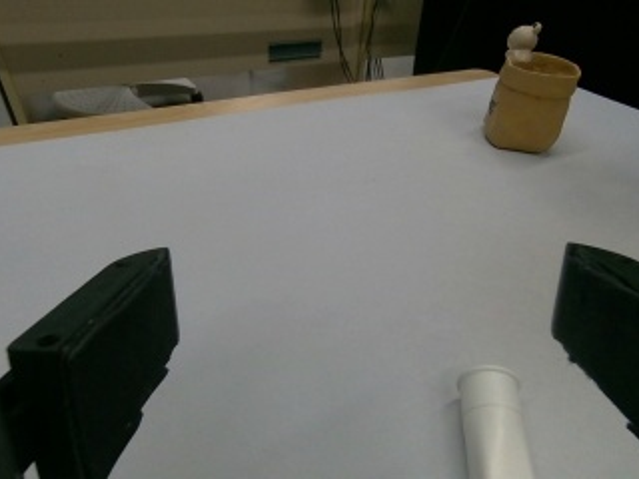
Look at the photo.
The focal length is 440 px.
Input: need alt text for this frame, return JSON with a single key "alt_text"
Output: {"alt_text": "Gripper view of a pale tabletop with a white cylindrical object near the jaws and a tan container with a small white figure at the far edge"}
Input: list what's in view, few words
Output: table, tan container with white figure, white cylinder, gripper fingers, cables
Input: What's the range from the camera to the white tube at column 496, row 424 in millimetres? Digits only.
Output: 170
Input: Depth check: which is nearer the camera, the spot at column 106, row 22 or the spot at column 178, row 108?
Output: spot at column 178, row 108
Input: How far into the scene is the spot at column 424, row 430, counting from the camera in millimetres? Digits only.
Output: 189
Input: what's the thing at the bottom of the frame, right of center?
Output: It's a white cylindrical tube with a rimmed end.
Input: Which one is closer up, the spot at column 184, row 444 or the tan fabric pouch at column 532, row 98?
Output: spot at column 184, row 444
